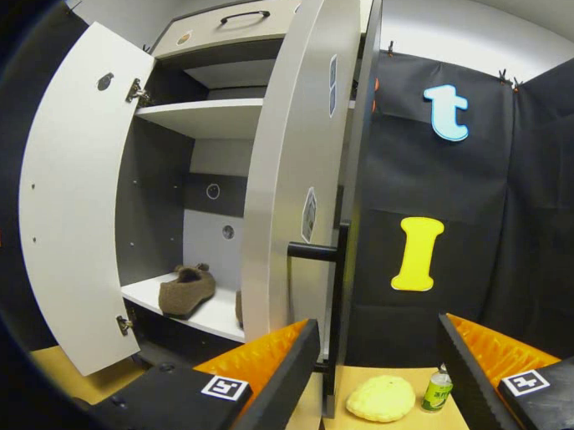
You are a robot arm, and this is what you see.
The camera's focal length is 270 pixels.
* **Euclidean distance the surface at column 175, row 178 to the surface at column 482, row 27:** 78.6 inches
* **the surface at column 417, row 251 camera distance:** 33.8 inches
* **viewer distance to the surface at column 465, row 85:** 31.6 inches
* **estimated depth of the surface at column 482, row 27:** 37.8 inches
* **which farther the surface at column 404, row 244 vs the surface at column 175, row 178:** The surface at column 404, row 244
